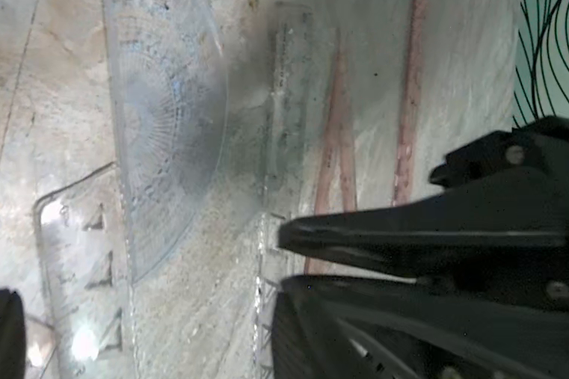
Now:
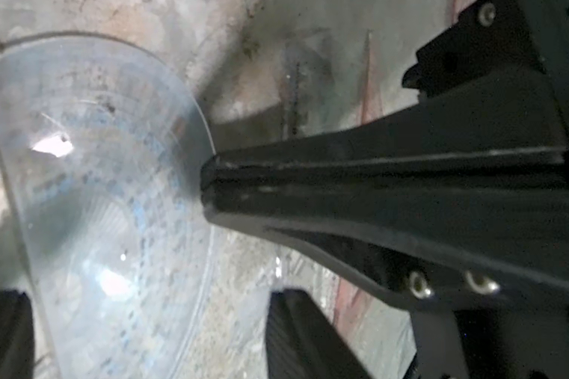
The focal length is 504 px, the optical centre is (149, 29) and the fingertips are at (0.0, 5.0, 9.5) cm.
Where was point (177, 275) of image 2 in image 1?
[196, 146]
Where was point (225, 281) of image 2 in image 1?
[227, 172]
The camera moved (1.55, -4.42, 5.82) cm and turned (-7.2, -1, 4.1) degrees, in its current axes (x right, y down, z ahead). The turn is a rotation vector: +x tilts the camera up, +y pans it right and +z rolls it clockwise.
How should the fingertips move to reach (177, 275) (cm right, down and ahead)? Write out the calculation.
Same point in image 1: (196, 146)
Lens distortion: small
Without the rotation = (196, 146) rotated by (7.2, 1, -4.1) degrees = (210, 77)
Shift in y = 77 − 275 = -198 px
Pixels from centre = 77 − 29 = 48 px
Depth = (focal length × move down − pixels from centre × move ahead) / shift = (504 × (-4.42) − 48 × 5.82) / (-198) = (-2227.68 − 279.36) / (-198) = -2507.04 / (-198) = 12.7 cm
Right of the camera ≈ 0.7 cm
Down from the camera ≈ 5.8 cm
Offset = (right, down, depth) − fingertips = (0.7, 5.8, 12.7) − (0.0, 5.0, 9.5) = (0.7, 0.8, 3.2) cm
Is that point where the fingertips would close? no
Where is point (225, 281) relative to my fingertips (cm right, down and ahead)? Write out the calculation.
Same point in image 1: (227, 172)
Lens distortion: small
Without the rotation = (227, 172) rotated by (7.2, 1, -4.1) degrees = (241, 100)
Shift in y = 100 − 281 = -181 px
Pixels from centre = 100 − 29 = 71 px
Depth = (focal length × move down − pixels from centre × move ahead) / shift = (504 × (-4.42) − 71 × 5.82) / (-181) = (-2227.68 − 413.22) / (-181) = -2640.9 / (-181) = 14.6 cm
Right of the camera ≈ 2.2 cm
Down from the camera ≈ 6.8 cm
Offset = (right, down, depth) − fingertips = (2.2, 6.8, 14.6) − (0.0, 5.0, 9.5) = (2.2, 1.8, 5.1) cm
Is that point where the fingertips would close? no
